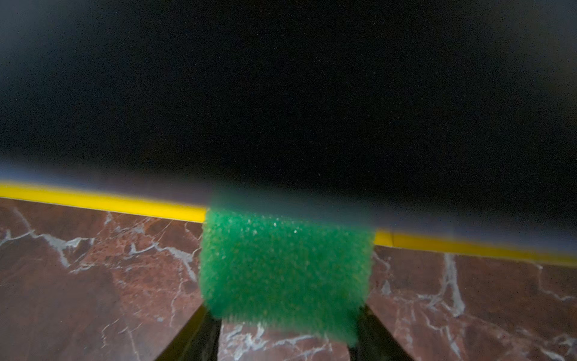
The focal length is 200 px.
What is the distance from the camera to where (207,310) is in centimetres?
7.8

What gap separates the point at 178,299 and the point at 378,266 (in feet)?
0.457

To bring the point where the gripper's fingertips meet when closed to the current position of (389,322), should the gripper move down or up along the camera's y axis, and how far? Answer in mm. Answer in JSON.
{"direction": "down", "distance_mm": 37}

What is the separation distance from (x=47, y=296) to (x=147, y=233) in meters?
0.072

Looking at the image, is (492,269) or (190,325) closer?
(190,325)

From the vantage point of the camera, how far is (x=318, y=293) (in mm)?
74

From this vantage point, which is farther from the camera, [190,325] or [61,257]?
[61,257]

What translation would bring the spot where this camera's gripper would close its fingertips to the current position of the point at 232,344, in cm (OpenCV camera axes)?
(-3.3, 4.8, 3.6)

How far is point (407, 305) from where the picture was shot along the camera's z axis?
0.456 ft

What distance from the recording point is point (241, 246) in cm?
7.7

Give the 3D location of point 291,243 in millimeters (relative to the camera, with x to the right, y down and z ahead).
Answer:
(4, 21, 75)

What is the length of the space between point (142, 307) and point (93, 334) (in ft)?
0.109

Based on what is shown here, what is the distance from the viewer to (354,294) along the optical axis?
76mm

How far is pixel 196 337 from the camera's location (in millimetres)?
67

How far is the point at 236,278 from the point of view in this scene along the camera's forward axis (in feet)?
0.250

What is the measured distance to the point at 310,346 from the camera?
0.132 meters

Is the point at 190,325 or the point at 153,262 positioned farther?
the point at 153,262

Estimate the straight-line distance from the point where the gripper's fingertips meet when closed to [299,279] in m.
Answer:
0.027

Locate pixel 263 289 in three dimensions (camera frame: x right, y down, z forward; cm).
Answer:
(-0.7, 3.7, 7.5)

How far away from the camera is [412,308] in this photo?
13.9cm

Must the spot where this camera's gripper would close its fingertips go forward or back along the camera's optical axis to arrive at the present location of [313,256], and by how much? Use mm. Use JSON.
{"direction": "back", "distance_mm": 20}

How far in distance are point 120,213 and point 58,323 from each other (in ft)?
0.238

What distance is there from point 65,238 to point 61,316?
48 mm

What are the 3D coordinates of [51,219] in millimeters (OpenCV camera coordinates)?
(-168, 25, 147)

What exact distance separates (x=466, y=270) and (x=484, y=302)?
21 mm
